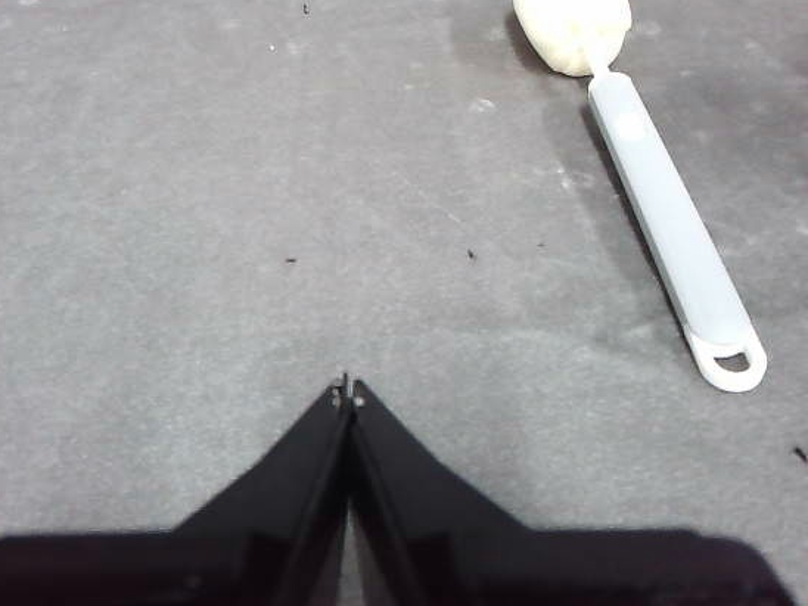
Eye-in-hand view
How close are the fingertips to the cup brush at (646, 179), distance-wise? -> The gap is 18.5 cm.
